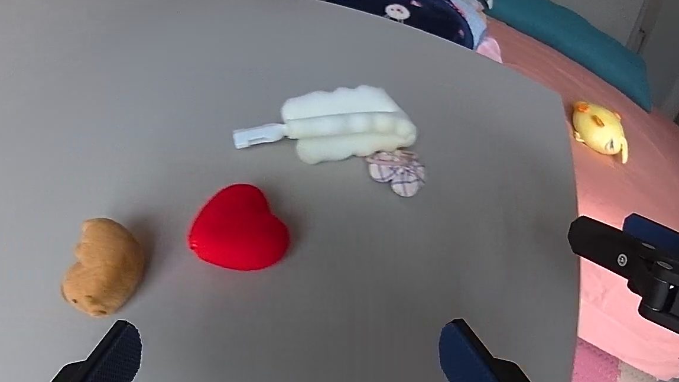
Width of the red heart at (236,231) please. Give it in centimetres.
4.0 cm
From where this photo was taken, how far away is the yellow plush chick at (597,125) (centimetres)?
74.2 cm
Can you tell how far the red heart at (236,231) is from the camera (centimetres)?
16.7 cm
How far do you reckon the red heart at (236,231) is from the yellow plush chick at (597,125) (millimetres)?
1116 mm
